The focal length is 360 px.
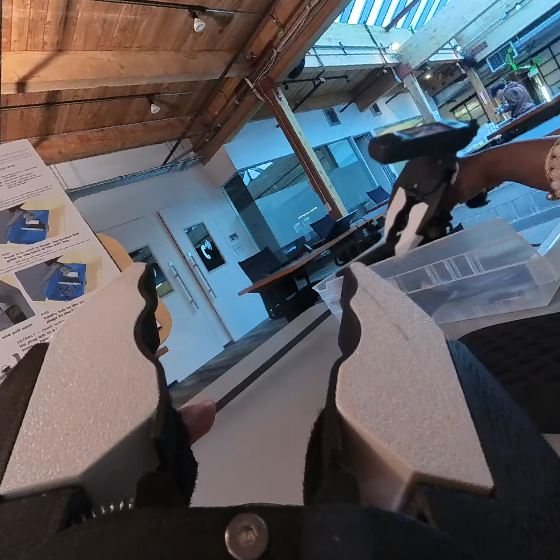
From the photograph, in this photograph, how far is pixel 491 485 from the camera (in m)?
0.061

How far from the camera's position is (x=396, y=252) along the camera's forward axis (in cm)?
53.1

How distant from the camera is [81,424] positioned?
6.5 centimetres

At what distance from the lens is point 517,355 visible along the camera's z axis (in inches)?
11.01

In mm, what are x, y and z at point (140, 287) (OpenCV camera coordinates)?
(-43, 2, 106)

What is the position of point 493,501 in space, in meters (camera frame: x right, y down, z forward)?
(0.034, 0.035, 0.059)

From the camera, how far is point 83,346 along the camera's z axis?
83mm

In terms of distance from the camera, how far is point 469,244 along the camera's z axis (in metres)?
0.383

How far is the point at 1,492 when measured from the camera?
0.176ft

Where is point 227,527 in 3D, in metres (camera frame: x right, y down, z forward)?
(-0.008, 0.035, 0.049)

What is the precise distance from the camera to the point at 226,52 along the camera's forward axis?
181.46 inches

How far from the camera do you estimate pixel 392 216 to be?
541 mm
